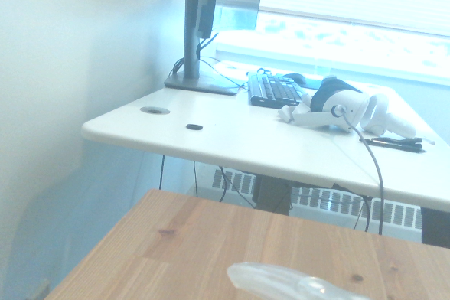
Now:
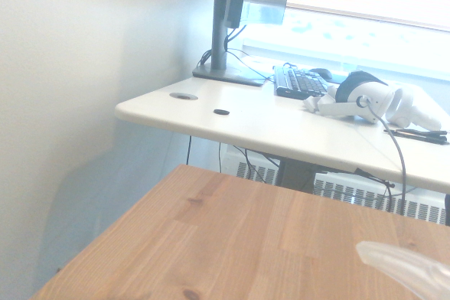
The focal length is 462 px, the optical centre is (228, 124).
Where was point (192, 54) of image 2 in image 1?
[164, 63]
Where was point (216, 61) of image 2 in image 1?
[189, 70]
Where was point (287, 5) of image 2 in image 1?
[260, 9]
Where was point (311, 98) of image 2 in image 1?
[285, 107]
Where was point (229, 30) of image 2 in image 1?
[200, 39]
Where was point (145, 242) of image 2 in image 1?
[111, 287]
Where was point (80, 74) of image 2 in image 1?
[44, 92]
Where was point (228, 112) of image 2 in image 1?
[201, 127]
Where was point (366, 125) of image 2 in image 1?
[342, 134]
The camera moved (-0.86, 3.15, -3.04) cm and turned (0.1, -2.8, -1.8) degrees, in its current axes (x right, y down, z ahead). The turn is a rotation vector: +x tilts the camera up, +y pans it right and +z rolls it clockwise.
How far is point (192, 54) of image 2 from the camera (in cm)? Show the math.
Match in image 1: (164, 63)
Lens distortion: small
With the camera's turn undone = (164, 63) rotated by (-0.1, 2.8, 1.8) degrees = (189, 63)
Disparity in y = 63 - 54 = 9 px, too small to triangulate
Depth by eye ≈ 164.8 cm
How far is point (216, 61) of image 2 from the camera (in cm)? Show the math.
Match in image 1: (189, 70)
Lens distortion: small
With the camera's turn undone = (189, 70) rotated by (-0.1, 2.8, 1.8) degrees = (213, 70)
Disparity in y = 70 - 61 = 9 px, too small to triangulate
Depth by eye ≈ 150.8 cm
